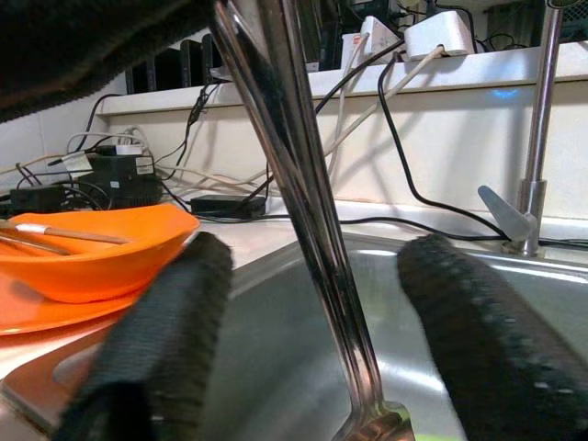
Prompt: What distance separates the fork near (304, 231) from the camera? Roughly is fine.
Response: Approx. 8 centimetres

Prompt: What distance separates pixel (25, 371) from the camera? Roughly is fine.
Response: Approx. 22 centimetres

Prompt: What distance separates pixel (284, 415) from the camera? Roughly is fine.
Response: Approx. 39 centimetres

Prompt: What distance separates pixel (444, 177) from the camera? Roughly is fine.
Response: Approx. 51 centimetres

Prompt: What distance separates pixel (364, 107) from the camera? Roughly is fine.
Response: Approx. 54 centimetres

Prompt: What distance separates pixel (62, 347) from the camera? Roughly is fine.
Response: Approx. 25 centimetres

